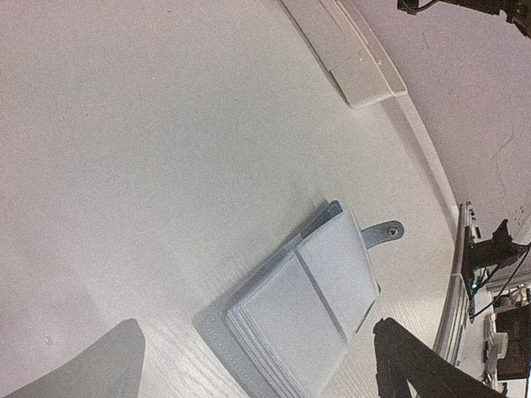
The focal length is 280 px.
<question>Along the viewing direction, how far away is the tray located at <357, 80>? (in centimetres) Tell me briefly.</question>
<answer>Approximately 31.1cm.</answer>
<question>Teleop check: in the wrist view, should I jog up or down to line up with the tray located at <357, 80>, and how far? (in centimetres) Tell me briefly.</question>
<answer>8.1cm up in the wrist view.</answer>
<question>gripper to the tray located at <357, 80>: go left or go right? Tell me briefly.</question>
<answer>I'd say right.</answer>
